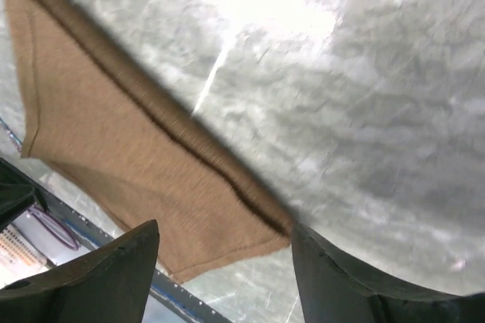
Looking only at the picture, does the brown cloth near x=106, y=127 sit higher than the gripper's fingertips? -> yes
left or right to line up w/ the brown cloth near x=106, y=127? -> left
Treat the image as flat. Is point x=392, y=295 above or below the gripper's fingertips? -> below
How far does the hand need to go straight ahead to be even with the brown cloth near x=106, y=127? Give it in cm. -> 11.5
